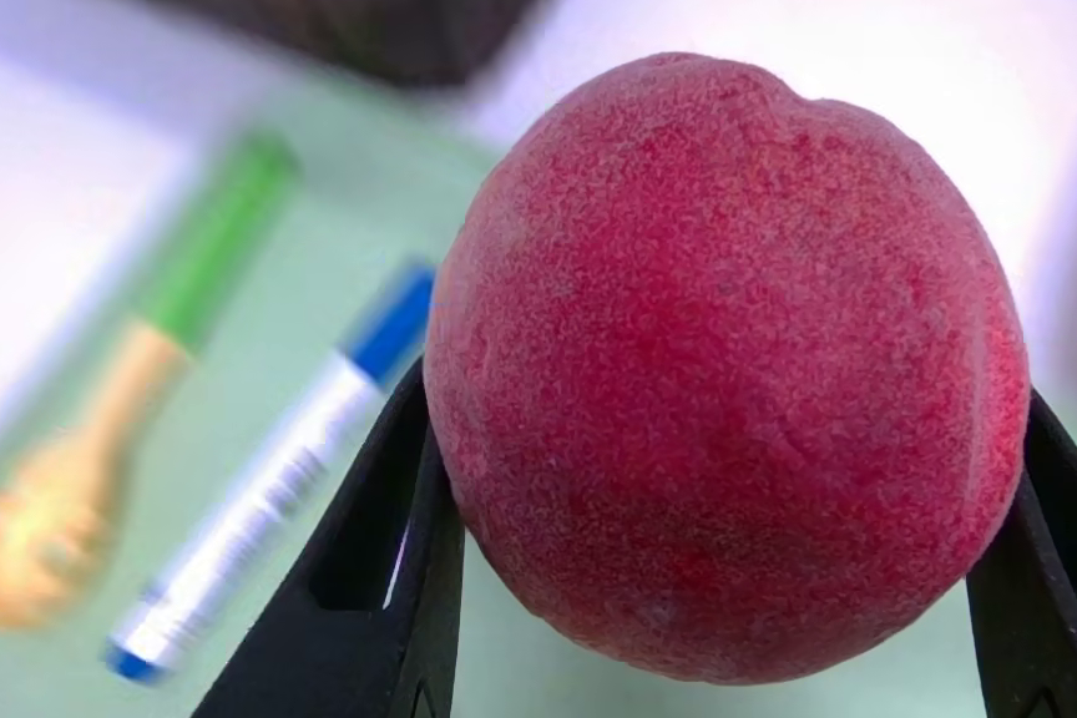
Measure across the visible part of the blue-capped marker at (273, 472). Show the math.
Real span ≈ 1.8 cm
Endpoints: (256, 458), (304, 496)
Apparent span = √((304 - 256)² + (496 - 458)²) = 61 px
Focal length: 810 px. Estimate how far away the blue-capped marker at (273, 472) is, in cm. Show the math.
Distance from the camera = focal length · real span / apparent span = 810 · 1.8 / 61 = 23.9 cm
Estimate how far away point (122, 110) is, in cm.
31.8
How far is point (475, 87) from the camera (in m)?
0.305
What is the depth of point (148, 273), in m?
0.277
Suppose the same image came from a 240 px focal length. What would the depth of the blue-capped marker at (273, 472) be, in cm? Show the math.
Distance from the camera = focal length · real span / apparent span = 240 · 1.8 / 61 = 7.1 cm
